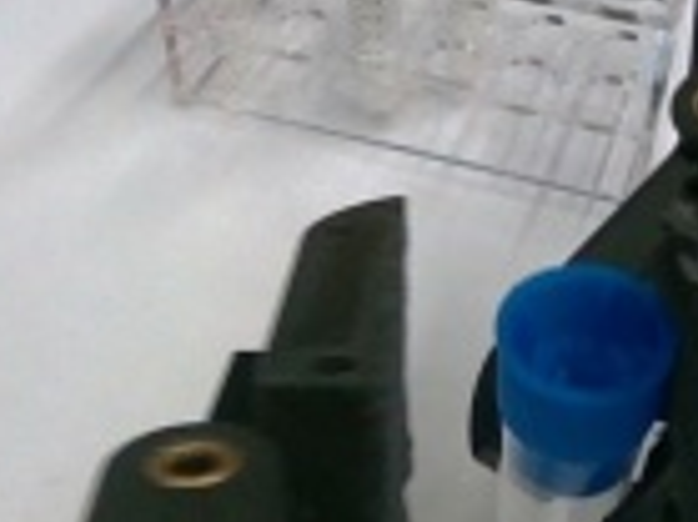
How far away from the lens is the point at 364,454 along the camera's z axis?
77mm

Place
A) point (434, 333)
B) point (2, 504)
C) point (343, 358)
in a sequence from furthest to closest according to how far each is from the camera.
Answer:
1. point (434, 333)
2. point (2, 504)
3. point (343, 358)

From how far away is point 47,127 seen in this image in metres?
0.355

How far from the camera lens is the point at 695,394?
93 millimetres

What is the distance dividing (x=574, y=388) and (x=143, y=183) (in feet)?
0.835

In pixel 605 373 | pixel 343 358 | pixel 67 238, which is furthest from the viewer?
pixel 67 238

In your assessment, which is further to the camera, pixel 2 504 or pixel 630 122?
pixel 630 122

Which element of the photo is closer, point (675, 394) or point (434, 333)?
point (675, 394)

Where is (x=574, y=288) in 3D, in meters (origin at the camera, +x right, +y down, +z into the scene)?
(0.021, 0.003, 0.101)

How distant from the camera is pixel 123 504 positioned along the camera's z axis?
0.070m

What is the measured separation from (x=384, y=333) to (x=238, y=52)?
28.3 cm

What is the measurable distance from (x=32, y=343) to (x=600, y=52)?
18.9 cm

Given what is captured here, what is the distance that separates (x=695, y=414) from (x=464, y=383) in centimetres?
18.8

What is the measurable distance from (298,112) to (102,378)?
11.5cm

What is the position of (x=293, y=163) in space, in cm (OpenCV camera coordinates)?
(-1.7, -3.1, 34.3)

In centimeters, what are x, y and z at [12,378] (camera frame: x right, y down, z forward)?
(-8.5, 3.0, 28.6)

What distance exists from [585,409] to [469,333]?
0.200 meters

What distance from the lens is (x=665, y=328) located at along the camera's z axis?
9.8cm

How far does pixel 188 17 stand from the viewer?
34.1 cm

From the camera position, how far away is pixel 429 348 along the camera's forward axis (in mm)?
290

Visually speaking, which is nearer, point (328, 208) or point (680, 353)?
point (680, 353)

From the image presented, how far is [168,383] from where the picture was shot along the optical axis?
28.4cm

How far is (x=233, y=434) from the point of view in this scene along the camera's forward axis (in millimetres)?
76
